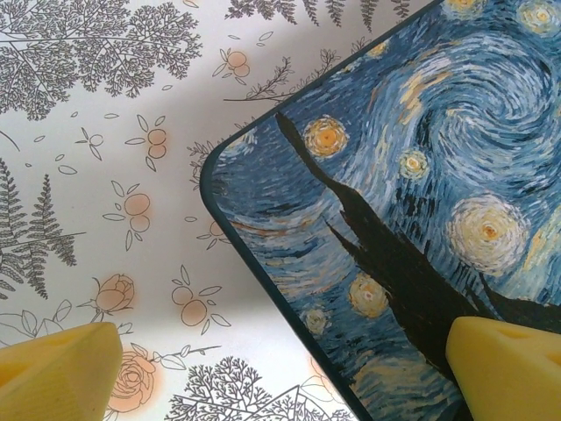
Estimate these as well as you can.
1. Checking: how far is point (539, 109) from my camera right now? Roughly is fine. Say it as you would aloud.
ten centimetres
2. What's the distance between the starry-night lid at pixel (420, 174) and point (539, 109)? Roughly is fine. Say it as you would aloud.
four centimetres
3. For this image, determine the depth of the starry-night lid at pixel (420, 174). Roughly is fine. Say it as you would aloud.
ten centimetres
